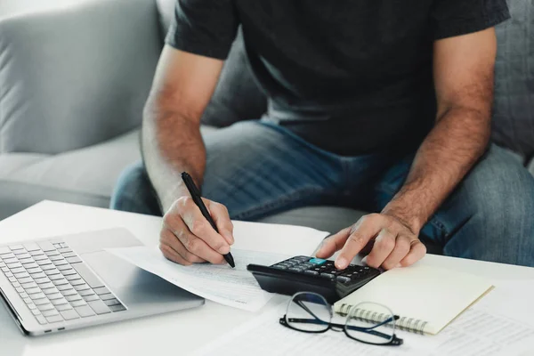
Q: For this photo, is the eyeglasses at pixel (x=354, y=325) or the black pen at pixel (x=203, y=209) closer to the camera?
A: the eyeglasses
Q: From where this photo was taken, how far away is the calculator at pixel (x=312, y=277)? A rough figure will do.
A: 1.3 m
Q: What distance separates the spiral notebook at pixel (x=417, y=296) from the camera? A rough figure will do.
A: 1.3 m
Q: For this image, determine the depth of the eyeglass lens at pixel (x=370, y=323). A rough figure will do.
A: 1.2 m
Q: is the spot at (x=240, y=174) more distant from the lens than the spot at (x=269, y=233)
Return a boolean.
A: true
Q: Need depth of the spot at (x=436, y=25) from the camera. A rough figure will do.
A: 1.8 m
